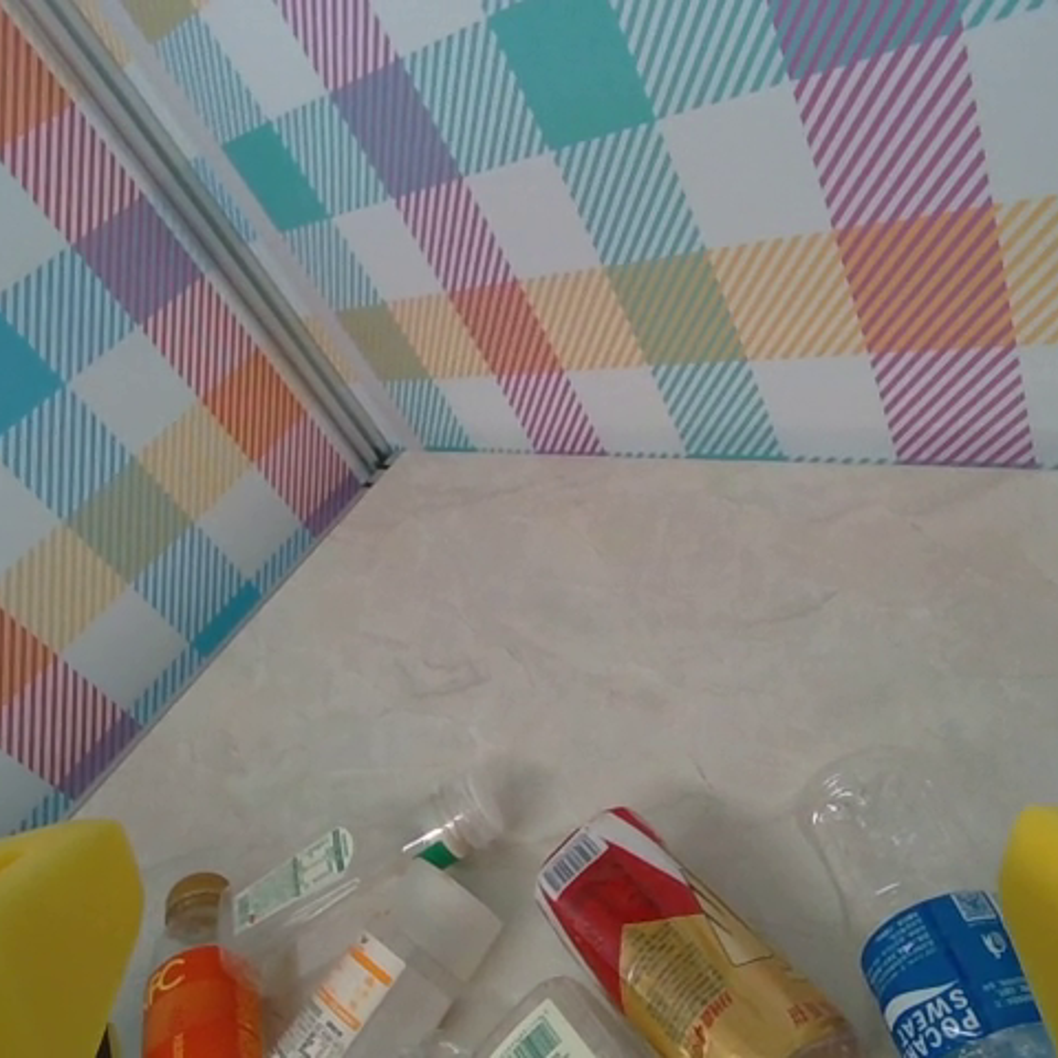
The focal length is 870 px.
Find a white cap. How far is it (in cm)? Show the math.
Pixel: (446, 920)
Edges: (401, 881), (484, 954)
Span in pixels = sqrt((484 - 401)**2 + (954 - 881)**2) = 111 px
Actual span ~ 5.6 cm
Depth = focal length * actual span / span in pixels = 870 * 5.6 / 111 = 43.9 cm
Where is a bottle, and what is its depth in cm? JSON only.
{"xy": [942, 968], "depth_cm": 29.4}
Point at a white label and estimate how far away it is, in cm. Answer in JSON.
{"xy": [364, 975], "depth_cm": 40.6}
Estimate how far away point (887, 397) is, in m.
0.564
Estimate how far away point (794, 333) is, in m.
0.569
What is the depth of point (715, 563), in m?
0.589
